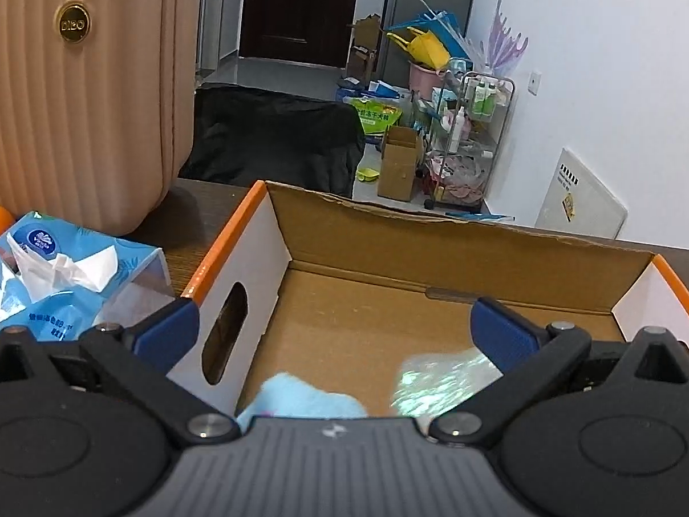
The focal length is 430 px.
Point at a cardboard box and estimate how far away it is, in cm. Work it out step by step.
Position in the image: (400, 143)
Edges: (382, 161), (416, 165)
Size in pixels = sqrt((416 - 382)^2 + (165 - 161)^2) = 34 px
Real size: about 16.2 cm
Depth = focal length * real size / size in pixels = 430 * 16.2 / 34 = 204.9 cm
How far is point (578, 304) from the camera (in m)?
0.307
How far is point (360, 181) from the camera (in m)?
2.147
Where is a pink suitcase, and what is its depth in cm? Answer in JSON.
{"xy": [45, 53], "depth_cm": 22.2}
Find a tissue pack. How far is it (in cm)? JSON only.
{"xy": [54, 277], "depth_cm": 18.3}
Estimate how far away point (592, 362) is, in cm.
8.1
